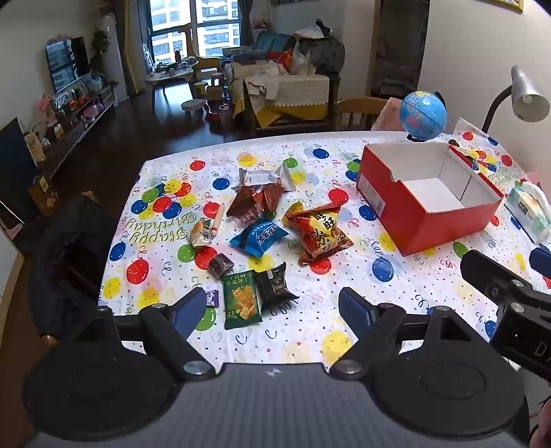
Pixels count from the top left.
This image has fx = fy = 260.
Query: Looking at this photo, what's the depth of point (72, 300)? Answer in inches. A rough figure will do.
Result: approximately 15 in
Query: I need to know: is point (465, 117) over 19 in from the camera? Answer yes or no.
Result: yes
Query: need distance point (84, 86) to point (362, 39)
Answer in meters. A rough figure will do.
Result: approximately 3.78 m
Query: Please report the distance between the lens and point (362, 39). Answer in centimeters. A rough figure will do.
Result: approximately 172 cm
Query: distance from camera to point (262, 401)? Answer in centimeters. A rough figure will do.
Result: approximately 5 cm
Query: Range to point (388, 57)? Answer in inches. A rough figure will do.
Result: approximately 141 in
